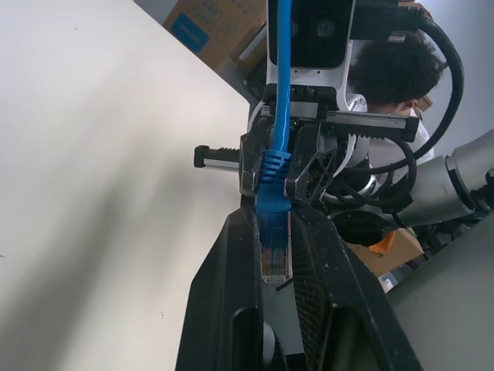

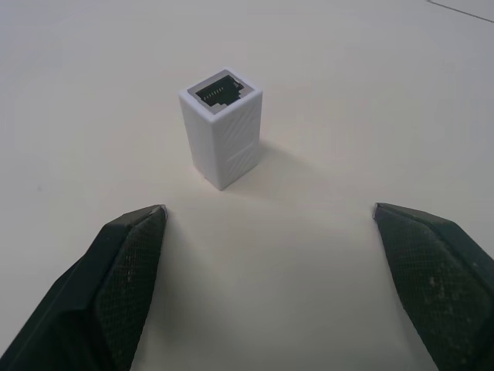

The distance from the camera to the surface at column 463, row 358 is 6.0 centimeters.
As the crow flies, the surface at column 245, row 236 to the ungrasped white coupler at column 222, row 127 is 3.7 centimeters.
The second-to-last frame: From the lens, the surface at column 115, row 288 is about 20.6 centimeters away.
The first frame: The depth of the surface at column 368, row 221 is 28.9 centimeters.
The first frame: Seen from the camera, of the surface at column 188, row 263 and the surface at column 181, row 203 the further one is the surface at column 181, row 203.
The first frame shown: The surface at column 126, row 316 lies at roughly 20.0 centimeters from the camera.
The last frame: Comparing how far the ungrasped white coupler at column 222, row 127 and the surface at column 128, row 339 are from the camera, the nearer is the surface at column 128, row 339.
